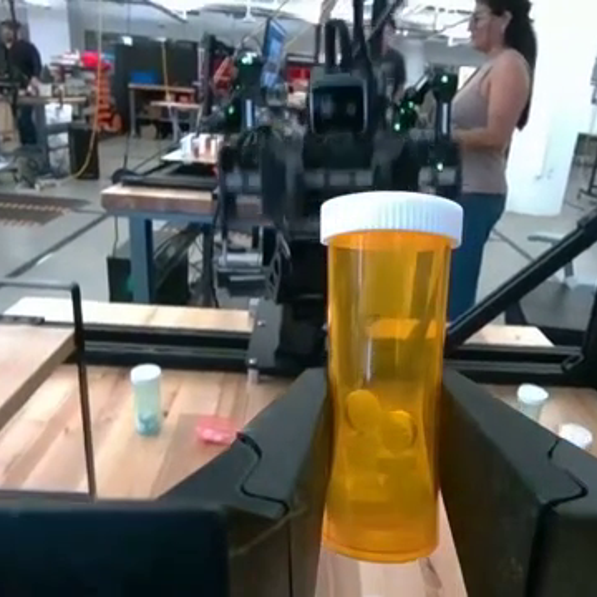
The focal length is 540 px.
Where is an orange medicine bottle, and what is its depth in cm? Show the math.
Position in the image: (390, 231)
Endpoints: (391, 193), (391, 561)
Span in pixels = 561 − 193 = 368 px
Actual span ≈ 6.4 cm
Distance from the camera = focal length × actual span ÷ span in pixels = 540 × 6.4 ÷ 368 = 9.4 cm
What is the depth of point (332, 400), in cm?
9.8
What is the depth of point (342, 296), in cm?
9.7
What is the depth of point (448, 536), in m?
0.406
